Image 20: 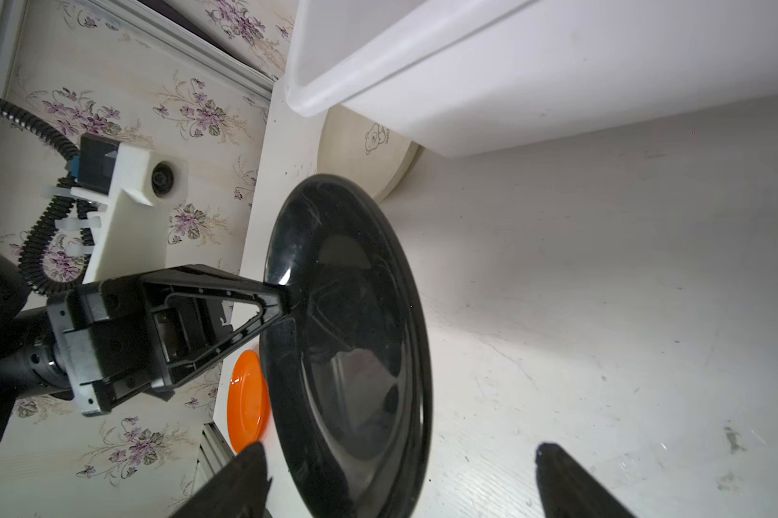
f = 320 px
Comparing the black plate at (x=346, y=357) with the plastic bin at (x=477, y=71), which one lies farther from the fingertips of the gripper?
The plastic bin
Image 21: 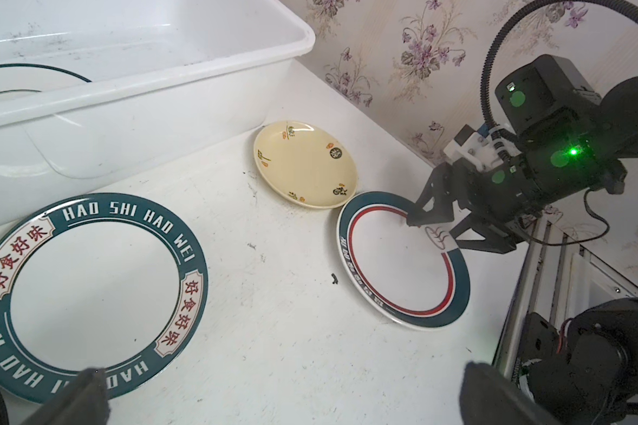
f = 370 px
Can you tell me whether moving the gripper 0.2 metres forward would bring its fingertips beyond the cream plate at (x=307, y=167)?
Nope
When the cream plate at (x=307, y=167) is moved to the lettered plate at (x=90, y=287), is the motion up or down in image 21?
Down
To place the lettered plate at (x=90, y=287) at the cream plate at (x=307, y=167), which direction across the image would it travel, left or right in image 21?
Right
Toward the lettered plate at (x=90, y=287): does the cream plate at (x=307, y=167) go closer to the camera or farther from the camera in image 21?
Closer
